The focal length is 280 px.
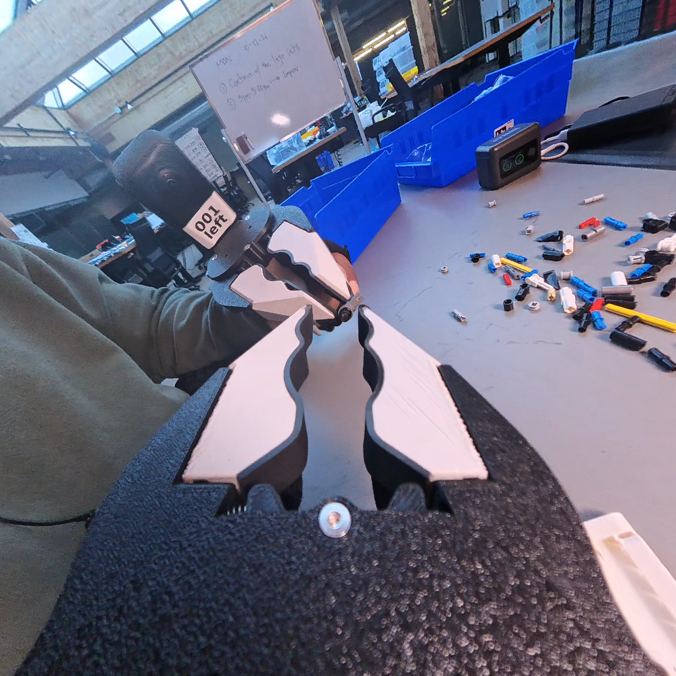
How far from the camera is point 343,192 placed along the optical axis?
0.412 m

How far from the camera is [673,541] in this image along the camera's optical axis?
0.116m

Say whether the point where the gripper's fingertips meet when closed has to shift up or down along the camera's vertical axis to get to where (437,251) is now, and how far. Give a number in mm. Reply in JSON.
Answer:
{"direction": "up", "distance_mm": 100}

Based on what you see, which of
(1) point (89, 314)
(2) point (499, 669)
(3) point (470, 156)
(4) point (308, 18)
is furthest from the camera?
(4) point (308, 18)

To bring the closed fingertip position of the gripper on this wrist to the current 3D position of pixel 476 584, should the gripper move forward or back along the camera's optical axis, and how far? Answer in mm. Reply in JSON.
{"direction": "back", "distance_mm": 109}

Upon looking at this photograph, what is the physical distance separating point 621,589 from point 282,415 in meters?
0.154

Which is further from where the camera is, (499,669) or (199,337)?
(199,337)

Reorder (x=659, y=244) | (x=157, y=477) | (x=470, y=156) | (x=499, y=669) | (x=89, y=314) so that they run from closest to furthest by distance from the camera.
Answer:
1. (x=499, y=669)
2. (x=157, y=477)
3. (x=659, y=244)
4. (x=89, y=314)
5. (x=470, y=156)

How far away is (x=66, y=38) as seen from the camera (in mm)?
3429

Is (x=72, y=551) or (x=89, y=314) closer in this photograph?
(x=72, y=551)

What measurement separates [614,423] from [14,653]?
0.342 meters

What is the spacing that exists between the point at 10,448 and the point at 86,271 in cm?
22.9

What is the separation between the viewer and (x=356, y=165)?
1.879ft

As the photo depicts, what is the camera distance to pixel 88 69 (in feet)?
15.256

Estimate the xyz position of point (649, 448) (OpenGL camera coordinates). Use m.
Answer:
(0.154, -0.055, -0.140)

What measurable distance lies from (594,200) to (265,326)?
1.251 ft

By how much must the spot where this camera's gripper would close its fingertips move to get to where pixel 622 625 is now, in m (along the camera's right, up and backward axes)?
(0.043, -0.058, 0.109)

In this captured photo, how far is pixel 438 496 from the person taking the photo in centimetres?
6.2

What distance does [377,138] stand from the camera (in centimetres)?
218.5

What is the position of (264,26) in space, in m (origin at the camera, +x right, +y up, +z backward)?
(-0.467, 1.983, -1.804)

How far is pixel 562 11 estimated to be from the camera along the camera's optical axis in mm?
3772

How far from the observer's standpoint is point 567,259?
259 mm

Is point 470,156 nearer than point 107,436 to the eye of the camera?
No

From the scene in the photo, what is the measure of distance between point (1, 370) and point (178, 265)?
3970 millimetres

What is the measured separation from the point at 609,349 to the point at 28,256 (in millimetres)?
511

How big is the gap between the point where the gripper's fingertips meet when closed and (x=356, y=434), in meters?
0.115

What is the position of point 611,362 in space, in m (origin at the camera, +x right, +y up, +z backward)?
(0.171, -0.015, -0.177)
